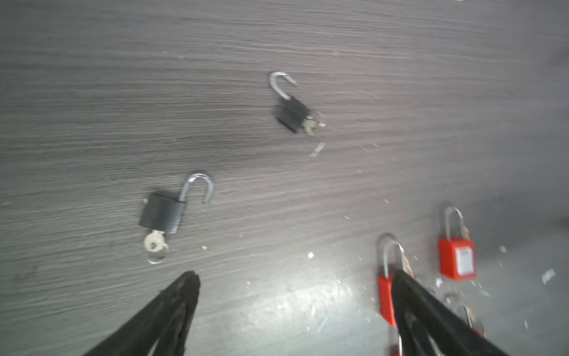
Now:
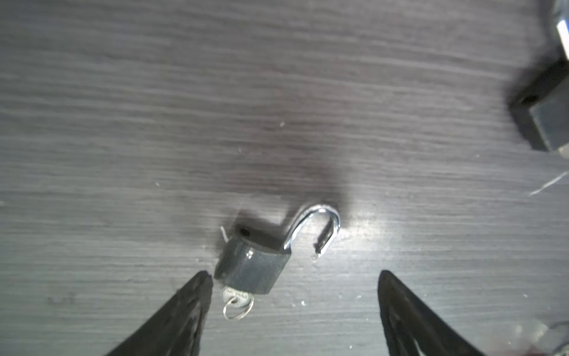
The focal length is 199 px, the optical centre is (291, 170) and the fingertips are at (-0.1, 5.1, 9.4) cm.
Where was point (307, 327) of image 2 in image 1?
[211, 269]
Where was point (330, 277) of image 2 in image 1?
[218, 223]
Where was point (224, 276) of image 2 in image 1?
[145, 220]
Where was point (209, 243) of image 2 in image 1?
[137, 211]
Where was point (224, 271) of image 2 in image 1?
[145, 218]
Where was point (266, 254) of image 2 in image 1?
[169, 203]
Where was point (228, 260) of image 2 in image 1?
[148, 210]
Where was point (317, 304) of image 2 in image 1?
[214, 247]
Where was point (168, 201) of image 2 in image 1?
[112, 187]
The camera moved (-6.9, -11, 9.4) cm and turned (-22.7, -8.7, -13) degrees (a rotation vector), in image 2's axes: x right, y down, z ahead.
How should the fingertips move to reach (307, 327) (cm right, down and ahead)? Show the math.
In image 1: (211, 269)
Lens distortion: small
With the camera's turn undone = (211, 269) rotated by (22.7, 8.7, 13) degrees = (241, 167)
Parallax in y = 167 - 327 = -160 px
Pixels from centre = 167 - 170 = -3 px
Depth = (focal length · move down - pixels from centre · move ahead) / parallax = (199 · (-11) - (-3) · 9.4) / (-160) = (-2189 - (-28.2)) / (-160) = -2160.8 / (-160) = 13.5 cm
Right of the camera ≈ 1.0 cm
Down from the camera ≈ 10.0 cm
From the fingertips = (right, down, depth) - fingertips = (1.0, 10.0, 13.5) - (-0.1, 5.1, 9.4) = (1.1, 4.9, 4.1) cm
Would closing now pinch that exact spot? no
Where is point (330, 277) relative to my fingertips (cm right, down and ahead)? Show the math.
In image 1: (218, 223)
Lens distortion: small
With the camera's turn undone = (218, 223) rotated by (22.7, 8.7, 13) degrees = (251, 129)
Parallax in y = 129 - 277 = -148 px
Pixels from centre = 129 - 170 = -41 px
Depth = (focal length · move down - pixels from centre · move ahead) / parallax = (199 · (-11) - (-41) · 9.4) / (-148) = (-2189 - (-385.4)) / (-148) = -1803.6 / (-148) = 12.2 cm
Right of the camera ≈ 2.4 cm
Down from the camera ≈ 6.2 cm
From the fingertips = (right, down, depth) - fingertips = (2.4, 6.2, 12.2) - (-0.1, 5.1, 9.4) = (2.5, 1.1, 2.8) cm
Would closing now pinch that exact spot? no
